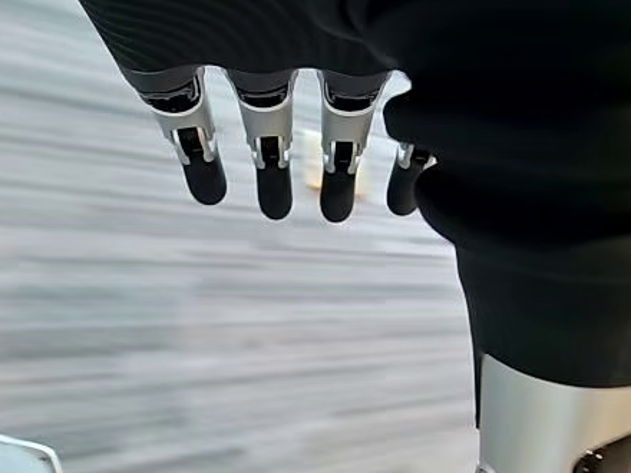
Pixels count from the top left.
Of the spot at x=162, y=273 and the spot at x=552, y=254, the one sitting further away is the spot at x=162, y=273.
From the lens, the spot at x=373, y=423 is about 72.9 cm away.
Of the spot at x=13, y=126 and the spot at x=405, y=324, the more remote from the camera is the spot at x=405, y=324.
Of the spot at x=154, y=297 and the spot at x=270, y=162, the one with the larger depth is the spot at x=154, y=297.
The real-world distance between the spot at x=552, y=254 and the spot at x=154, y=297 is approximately 63.0 cm.
